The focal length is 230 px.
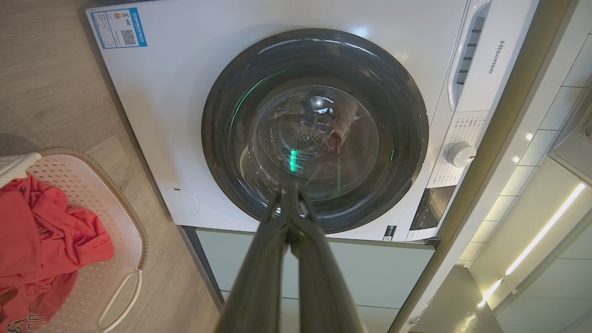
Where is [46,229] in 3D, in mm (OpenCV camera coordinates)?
(-398, 110, 342)

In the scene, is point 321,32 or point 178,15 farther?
point 178,15

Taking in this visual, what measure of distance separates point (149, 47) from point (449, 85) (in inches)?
23.25

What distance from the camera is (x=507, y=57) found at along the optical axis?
0.387m

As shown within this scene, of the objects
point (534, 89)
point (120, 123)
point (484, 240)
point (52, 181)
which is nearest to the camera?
point (52, 181)

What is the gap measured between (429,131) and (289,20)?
35.5 cm

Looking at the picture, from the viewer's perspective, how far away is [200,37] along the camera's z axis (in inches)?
16.54

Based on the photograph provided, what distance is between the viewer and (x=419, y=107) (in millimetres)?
412

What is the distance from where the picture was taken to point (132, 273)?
0.423 metres

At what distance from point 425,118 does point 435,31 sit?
14.9 cm

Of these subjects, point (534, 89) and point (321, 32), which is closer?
point (321, 32)

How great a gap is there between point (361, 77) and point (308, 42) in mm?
114

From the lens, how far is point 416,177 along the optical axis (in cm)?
50.4

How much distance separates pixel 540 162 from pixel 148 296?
1644 mm

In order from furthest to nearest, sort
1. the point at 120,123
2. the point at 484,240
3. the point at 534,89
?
the point at 484,240
the point at 120,123
the point at 534,89

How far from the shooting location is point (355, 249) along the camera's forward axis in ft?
2.351

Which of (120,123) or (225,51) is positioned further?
(120,123)

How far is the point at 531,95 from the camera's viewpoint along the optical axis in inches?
16.42

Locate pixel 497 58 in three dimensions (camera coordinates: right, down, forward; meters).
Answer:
(0.363, -0.183, 0.387)

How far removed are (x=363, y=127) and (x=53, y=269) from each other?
61.6 centimetres

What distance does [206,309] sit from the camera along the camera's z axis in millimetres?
1047

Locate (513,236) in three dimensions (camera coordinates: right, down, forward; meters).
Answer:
(1.097, 0.382, 1.085)

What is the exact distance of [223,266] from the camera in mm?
880
